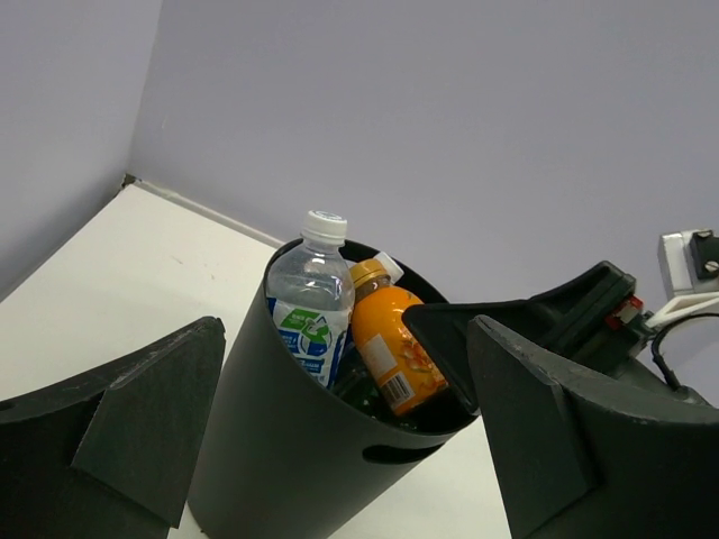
- Which way in the image, up or down, should the robot move the bottle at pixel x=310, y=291 to put it at the bin at pixel x=293, y=460?
- down
- what move in the camera's directions, left/right, up/down and forward/back, gets the white cap at pixel x=322, y=227 to where the bottle at pixel x=310, y=291 is? Use centimeters. A rough figure will do.
- left 1cm, down 4cm, back 0cm
- Is the white cap at pixel x=322, y=227 more than 7cm wide from edge to edge? Reply YES or NO.
- NO
